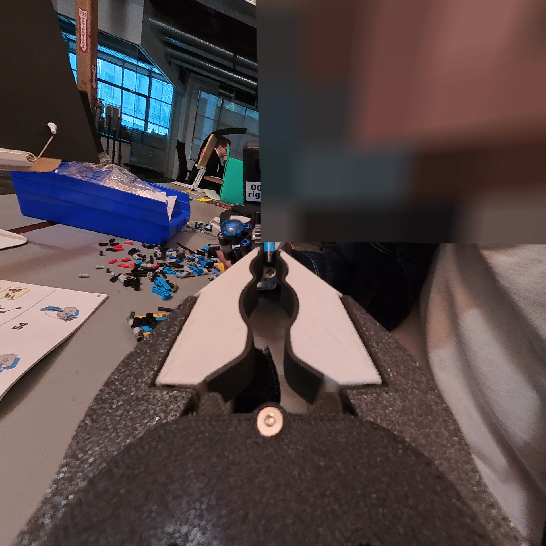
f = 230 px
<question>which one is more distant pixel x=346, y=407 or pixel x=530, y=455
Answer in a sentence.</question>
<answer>Comparing pixel x=530, y=455 and pixel x=346, y=407, the more distant object is pixel x=530, y=455.</answer>
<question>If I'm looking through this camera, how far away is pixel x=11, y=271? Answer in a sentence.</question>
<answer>Relative to the camera, pixel x=11, y=271 sits at a depth of 0.30 meters.</answer>
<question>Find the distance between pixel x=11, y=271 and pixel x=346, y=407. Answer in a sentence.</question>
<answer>The distance separating pixel x=11, y=271 and pixel x=346, y=407 is roughly 0.44 meters.</answer>
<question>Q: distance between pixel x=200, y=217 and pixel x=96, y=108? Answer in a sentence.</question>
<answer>The Euclidean distance from pixel x=200, y=217 to pixel x=96, y=108 measures 3.71 meters.</answer>
